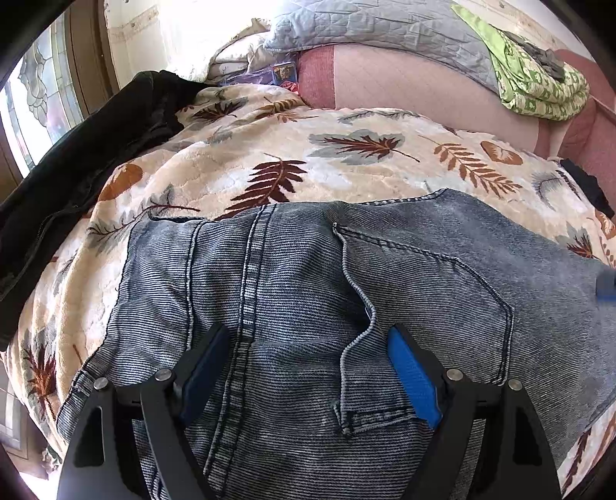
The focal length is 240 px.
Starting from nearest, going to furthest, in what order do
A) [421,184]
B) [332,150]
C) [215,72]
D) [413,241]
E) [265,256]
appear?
1. [265,256]
2. [413,241]
3. [421,184]
4. [332,150]
5. [215,72]

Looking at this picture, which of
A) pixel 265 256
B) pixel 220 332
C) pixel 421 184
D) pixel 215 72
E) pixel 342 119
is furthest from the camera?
pixel 215 72

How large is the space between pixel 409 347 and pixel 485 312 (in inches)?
3.13

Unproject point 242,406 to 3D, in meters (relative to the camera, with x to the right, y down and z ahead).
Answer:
(-0.027, 0.058, 0.082)

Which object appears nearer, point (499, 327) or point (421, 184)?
point (499, 327)

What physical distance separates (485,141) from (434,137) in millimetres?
189

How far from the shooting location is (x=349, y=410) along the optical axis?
78 millimetres

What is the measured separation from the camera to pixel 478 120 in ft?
1.302

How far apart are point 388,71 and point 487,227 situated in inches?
18.71

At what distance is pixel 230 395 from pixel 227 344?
0.023 metres

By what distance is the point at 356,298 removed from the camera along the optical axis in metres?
0.111

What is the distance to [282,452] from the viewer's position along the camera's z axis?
69 mm

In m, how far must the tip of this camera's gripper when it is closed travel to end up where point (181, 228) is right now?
0.096

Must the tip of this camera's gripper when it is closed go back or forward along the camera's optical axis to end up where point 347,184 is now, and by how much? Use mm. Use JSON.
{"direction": "forward", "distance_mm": 96}

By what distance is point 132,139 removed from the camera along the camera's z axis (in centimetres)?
29.5

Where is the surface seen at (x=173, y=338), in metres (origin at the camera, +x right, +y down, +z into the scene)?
(-0.064, 0.035, 0.096)

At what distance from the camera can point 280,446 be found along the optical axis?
0.234 ft

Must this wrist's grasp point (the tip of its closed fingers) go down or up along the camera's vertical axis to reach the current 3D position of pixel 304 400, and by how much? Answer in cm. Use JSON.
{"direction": "down", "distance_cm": 1.9}

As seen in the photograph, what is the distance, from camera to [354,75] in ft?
1.353

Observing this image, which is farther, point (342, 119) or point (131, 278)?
point (342, 119)

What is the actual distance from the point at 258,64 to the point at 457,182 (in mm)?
530

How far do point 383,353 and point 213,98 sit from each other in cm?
64.2

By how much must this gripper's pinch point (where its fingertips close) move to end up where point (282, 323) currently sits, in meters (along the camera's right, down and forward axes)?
(-0.011, -0.009, -0.030)

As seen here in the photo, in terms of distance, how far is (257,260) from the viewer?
4.57 inches

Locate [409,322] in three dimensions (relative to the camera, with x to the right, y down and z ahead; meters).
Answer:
(0.053, 0.030, 0.113)

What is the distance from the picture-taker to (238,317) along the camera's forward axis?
0.341ft
